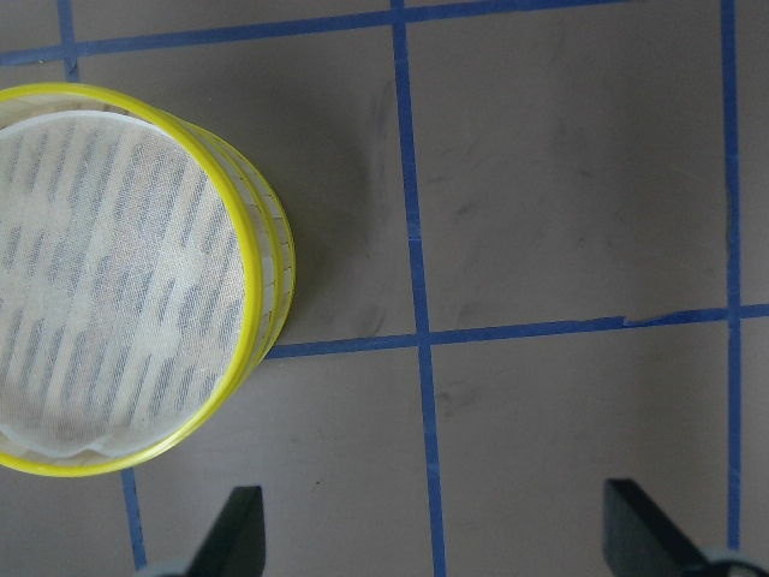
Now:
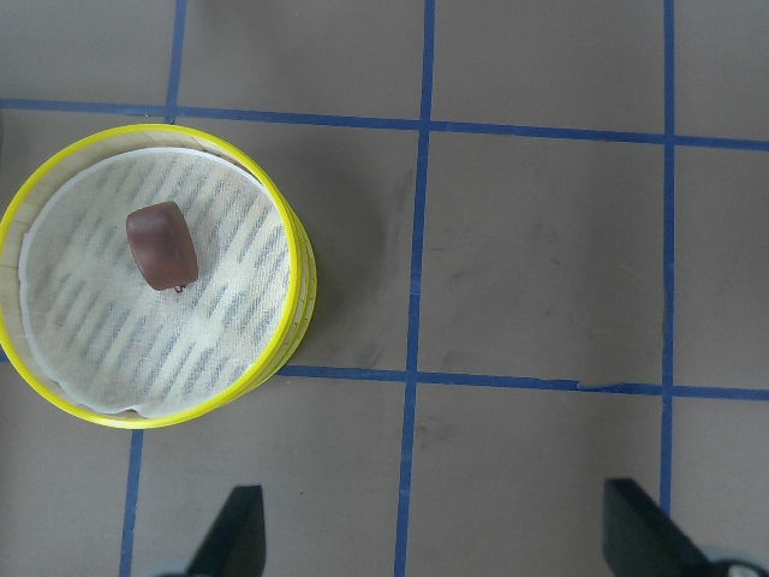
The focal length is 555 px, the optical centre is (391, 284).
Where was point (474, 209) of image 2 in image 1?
[475, 121]
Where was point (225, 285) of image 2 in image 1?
[171, 280]
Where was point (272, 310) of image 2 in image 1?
[236, 303]
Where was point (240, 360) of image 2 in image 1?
[210, 368]
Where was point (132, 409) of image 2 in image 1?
[91, 448]
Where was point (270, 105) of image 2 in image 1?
[194, 20]
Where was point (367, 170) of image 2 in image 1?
[331, 89]
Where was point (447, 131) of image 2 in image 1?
[429, 20]
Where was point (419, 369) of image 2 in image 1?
[432, 329]
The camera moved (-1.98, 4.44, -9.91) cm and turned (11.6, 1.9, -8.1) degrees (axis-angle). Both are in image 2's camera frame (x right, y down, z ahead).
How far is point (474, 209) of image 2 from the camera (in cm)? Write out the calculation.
Same point in image 1: (475, 121)
Lens distortion: small
Corrected for the turn = (475, 121) rotated by (-11.6, -1.9, 8.1) degrees = (467, 249)
Shift in y = 249 - 209 = 40 px
Pixels from centre = 249 - 284 = -35 px
Depth = (focal length · move down - pixels from centre · move ahead) / shift = (555 · 4.44 - (-35) · (-9.91)) / 40 = (2464.2 - 346.85) / 40 = 2117.35 / 40 = 52.9 cm
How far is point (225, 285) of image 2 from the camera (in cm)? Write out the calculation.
Same point in image 1: (171, 280)
Lens distortion: small
Corrected for the turn = (171, 280) rotated by (-11.6, -1.9, 8.1) degrees = (141, 361)
Shift in x = 141 - 225 = -84 px
Pixels from centre = 141 - 391 = -250 px
Depth = (focal length · move right - pixels from centre · move ahead) / shift = (555 · (-1.98) - (-250) · (-9.91)) / (-84) = (-1098.9 - 2477.5) / (-84) = -3576.4 / (-84) = 42.6 cm
